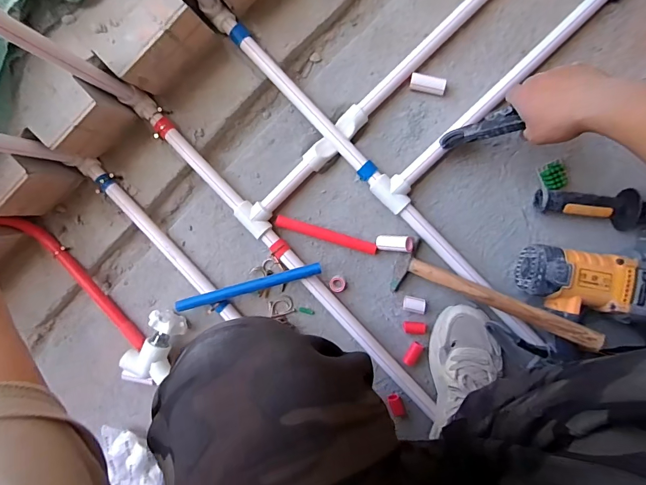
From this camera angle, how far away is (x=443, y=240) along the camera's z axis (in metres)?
0.609

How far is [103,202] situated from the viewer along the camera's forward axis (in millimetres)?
688

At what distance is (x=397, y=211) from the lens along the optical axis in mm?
607

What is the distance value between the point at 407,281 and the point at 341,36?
0.453 metres

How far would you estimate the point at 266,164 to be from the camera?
2.163 ft

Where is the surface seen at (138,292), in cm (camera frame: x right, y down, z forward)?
(-34.6, 9.4, 70.2)

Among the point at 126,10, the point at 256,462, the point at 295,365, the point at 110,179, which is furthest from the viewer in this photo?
the point at 110,179

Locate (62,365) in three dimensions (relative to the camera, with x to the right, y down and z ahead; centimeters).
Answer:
(-51.3, 24.2, 74.1)

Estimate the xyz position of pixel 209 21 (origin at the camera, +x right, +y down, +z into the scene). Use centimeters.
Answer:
(-19.1, -37.3, 62.1)

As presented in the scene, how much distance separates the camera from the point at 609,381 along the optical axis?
26.9cm

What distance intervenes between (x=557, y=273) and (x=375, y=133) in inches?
14.03

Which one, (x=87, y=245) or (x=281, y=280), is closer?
(x=281, y=280)

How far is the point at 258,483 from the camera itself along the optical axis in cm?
18.8

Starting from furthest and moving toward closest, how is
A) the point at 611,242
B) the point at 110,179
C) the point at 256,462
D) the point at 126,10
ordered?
1. the point at 110,179
2. the point at 611,242
3. the point at 126,10
4. the point at 256,462

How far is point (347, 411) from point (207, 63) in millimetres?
639

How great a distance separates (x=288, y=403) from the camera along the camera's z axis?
7.86 inches

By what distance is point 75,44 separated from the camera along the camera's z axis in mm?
538

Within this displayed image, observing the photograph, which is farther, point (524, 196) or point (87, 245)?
point (87, 245)

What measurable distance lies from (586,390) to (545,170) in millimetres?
417

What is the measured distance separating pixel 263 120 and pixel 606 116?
0.517 m

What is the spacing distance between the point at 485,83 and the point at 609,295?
14.76 inches

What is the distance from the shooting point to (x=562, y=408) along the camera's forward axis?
291 mm

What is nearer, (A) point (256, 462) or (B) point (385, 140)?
(A) point (256, 462)
